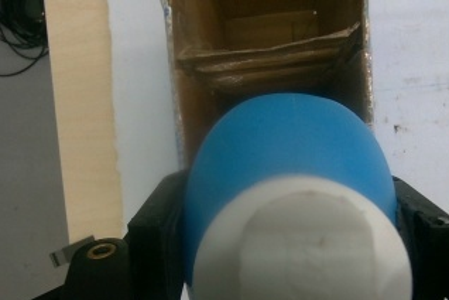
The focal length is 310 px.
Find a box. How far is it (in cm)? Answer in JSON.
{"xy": [249, 60], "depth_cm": 19.0}
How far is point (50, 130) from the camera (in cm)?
107.4
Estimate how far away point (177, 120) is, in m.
0.169
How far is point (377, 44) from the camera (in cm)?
31.4
